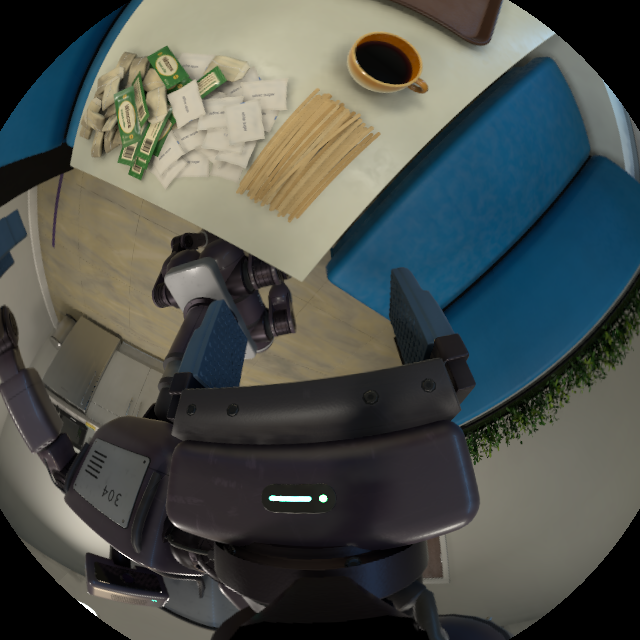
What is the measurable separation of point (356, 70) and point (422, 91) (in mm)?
89

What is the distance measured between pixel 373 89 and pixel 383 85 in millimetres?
27

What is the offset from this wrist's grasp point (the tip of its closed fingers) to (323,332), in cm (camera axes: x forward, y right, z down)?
(147.6, 3.1, 9.7)

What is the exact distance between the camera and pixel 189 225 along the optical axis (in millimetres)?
1000

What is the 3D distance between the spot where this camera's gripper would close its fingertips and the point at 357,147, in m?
0.275

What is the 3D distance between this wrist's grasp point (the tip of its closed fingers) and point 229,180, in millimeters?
286

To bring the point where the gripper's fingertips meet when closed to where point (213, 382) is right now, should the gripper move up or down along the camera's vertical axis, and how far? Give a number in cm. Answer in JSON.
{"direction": "down", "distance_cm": 3.7}

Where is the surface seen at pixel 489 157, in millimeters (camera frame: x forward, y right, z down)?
(468, 587, -563)

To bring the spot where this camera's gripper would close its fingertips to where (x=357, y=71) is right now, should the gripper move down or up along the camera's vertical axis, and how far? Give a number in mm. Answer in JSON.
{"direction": "up", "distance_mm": 276}

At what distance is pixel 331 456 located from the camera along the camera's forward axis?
50 mm

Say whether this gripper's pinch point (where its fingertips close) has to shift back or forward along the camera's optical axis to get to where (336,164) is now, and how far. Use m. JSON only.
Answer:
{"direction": "forward", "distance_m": 0.141}

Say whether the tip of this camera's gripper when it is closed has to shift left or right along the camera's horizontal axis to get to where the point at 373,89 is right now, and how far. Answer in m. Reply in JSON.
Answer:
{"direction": "right", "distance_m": 0.072}

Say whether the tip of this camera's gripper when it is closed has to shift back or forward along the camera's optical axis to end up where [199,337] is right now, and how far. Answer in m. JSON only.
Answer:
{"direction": "back", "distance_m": 0.030}

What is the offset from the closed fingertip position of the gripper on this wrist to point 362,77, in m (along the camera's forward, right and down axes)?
(0.013, 0.055, -0.272)

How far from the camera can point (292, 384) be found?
6.8 centimetres

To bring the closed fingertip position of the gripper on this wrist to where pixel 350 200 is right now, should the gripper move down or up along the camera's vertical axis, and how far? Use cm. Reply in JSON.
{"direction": "up", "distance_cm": 17.9}

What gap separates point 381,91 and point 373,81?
0.104 feet

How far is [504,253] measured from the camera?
766mm

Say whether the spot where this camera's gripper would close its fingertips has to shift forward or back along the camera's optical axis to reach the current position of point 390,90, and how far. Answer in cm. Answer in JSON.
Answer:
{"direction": "forward", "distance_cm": 2.7}

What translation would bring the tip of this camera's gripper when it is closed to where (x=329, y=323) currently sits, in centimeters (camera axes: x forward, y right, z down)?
(141.6, 7.1, 3.1)
